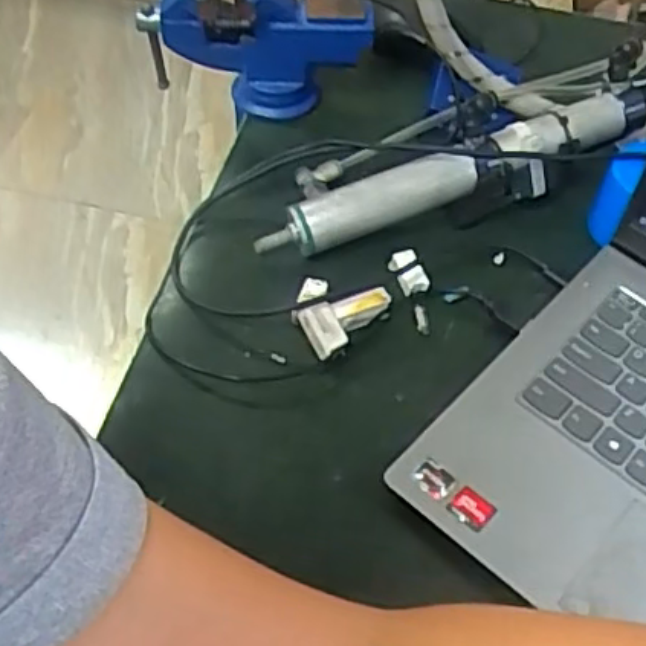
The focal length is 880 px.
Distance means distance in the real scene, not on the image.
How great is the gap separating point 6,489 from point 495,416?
27.1 cm

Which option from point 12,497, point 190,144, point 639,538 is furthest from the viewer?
point 190,144

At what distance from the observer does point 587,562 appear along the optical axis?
0.408 m

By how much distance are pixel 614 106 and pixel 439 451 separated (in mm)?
268

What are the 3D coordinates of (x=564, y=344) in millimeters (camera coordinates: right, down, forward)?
(135, 12, 489)

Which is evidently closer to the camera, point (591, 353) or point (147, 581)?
point (147, 581)

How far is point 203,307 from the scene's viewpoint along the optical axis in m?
0.508

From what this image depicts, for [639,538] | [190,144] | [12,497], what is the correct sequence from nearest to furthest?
[12,497]
[639,538]
[190,144]

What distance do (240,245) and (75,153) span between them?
4.649 feet

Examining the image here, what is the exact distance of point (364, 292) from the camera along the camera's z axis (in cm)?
49.9

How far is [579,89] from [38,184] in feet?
4.582

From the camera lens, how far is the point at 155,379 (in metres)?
0.482

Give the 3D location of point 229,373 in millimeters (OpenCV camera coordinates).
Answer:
(-51, 27, 486)

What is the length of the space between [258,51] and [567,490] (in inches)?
14.05

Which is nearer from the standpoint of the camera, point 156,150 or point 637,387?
point 637,387

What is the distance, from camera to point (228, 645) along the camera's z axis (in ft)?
0.953

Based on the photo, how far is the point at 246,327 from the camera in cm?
50.5

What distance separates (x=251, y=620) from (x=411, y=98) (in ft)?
1.407

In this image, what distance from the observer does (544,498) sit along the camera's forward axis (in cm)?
42.8

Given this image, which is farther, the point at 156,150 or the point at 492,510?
the point at 156,150

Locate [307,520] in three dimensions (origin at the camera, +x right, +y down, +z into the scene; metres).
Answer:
(-0.007, 0.096, 0.435)

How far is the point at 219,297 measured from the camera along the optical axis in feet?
1.670

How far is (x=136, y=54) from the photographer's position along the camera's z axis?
80.90 inches
